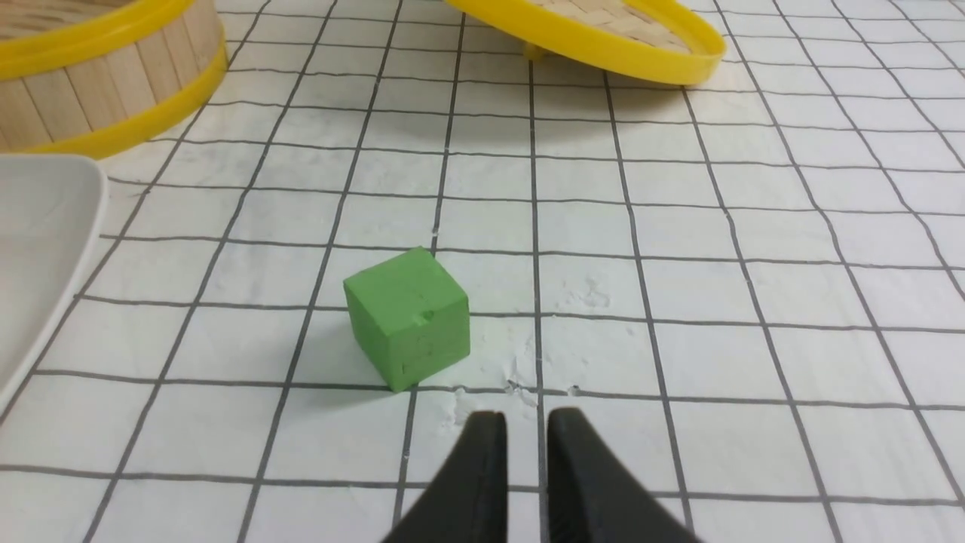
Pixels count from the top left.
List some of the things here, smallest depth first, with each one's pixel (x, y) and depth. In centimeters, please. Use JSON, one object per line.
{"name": "green cube", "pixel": [408, 315], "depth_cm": 24.2}
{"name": "white bowl", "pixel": [53, 208], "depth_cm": 31.6}
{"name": "yellow wooden basket", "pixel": [93, 78], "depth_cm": 34.4}

